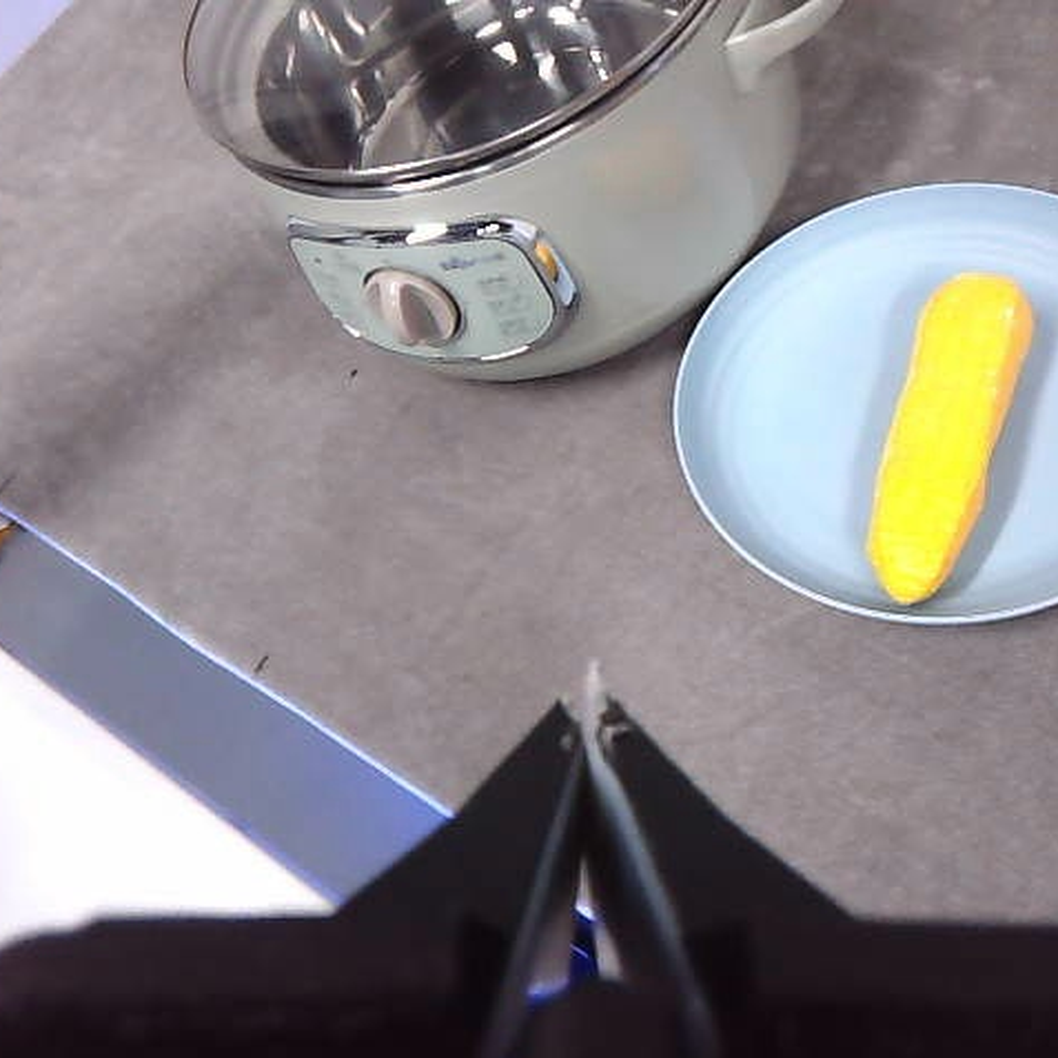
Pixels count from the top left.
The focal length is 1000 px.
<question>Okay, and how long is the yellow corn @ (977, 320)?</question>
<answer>Roughly 13 cm.</answer>
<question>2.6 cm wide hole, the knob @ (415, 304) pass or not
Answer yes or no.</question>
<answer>no</answer>
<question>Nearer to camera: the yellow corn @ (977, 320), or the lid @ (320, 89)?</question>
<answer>The yellow corn is closer to the camera.</answer>
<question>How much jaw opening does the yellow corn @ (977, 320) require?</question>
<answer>Around 4 cm across.</answer>
